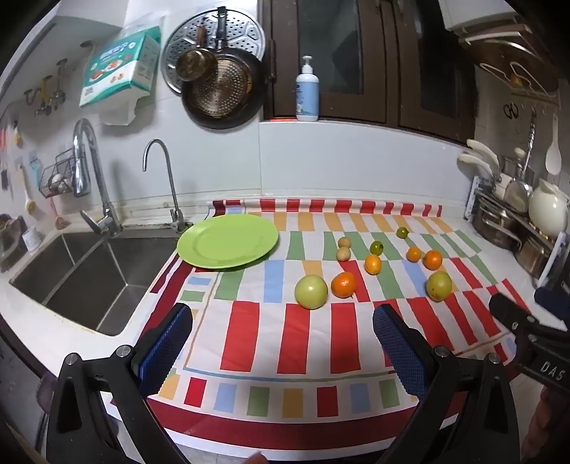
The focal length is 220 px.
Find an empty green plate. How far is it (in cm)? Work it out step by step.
Position in the image: (228, 240)
Edge pixels: (177, 251), (278, 230)
Span in pixels = sqrt((278 - 177)**2 + (251 - 230)**2) = 103 px
Physical span ~ 22.0 cm
Distance from the camera = focal length * physical span / span in pixels = 220 * 22.0 / 103 = 47.0 cm
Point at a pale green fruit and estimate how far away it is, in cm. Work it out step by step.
Position in the image: (311, 291)
Edge pixels: (311, 274), (311, 309)
Span in pixels = 309 - 274 = 35 px
Physical span ~ 5.1 cm
Distance from the camera = focal length * physical span / span in pixels = 220 * 5.1 / 35 = 32.1 cm
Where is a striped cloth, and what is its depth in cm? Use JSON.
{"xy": [291, 338], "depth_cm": 26.8}
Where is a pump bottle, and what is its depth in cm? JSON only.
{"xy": [306, 93], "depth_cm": 46.3}
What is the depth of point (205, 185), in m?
0.597
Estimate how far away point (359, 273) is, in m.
0.376
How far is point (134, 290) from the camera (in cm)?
62.5
